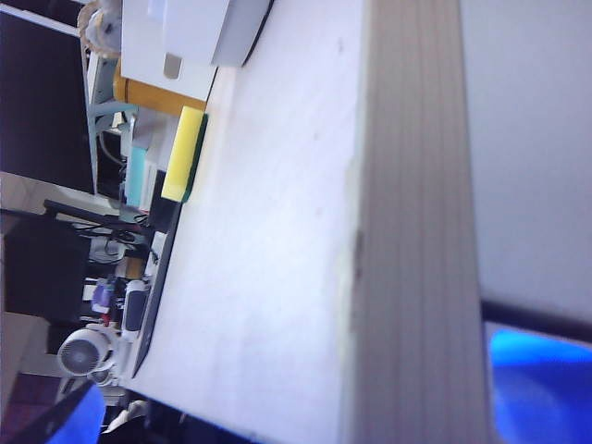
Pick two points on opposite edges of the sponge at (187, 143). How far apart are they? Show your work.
Physical size ≈ 11.3 cm
Endpoints: (174, 199), (196, 109)
Apparent size = √((196 - 174)² + (199 - 109)²) = 93 px
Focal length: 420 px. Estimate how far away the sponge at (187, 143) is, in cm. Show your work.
Distance from the camera = focal length × physical size / apparent size = 420 × 11.3 / 93 = 51.0 cm
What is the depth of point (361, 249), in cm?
6.4
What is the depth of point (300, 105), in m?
0.115
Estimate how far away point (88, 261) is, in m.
1.726
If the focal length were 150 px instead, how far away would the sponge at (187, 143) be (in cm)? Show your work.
Distance from the camera = focal length × physical size / apparent size = 150 × 11.3 / 93 = 18.2 cm
